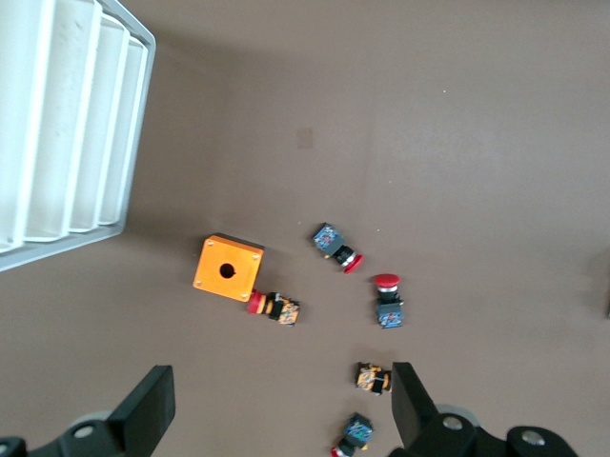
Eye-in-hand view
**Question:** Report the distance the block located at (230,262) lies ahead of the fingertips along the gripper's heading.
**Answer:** 337 mm or so.

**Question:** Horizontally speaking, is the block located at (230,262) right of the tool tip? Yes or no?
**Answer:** no

